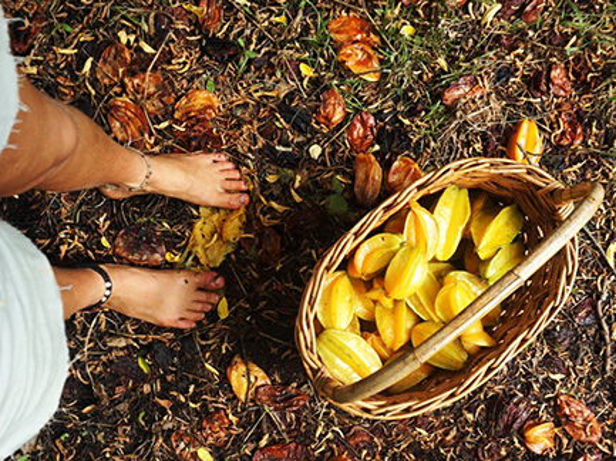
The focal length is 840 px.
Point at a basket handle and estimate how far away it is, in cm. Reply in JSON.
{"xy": [484, 302], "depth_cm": 106.0}
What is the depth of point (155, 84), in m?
1.445
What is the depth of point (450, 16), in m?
1.485
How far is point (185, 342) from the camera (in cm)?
143.8
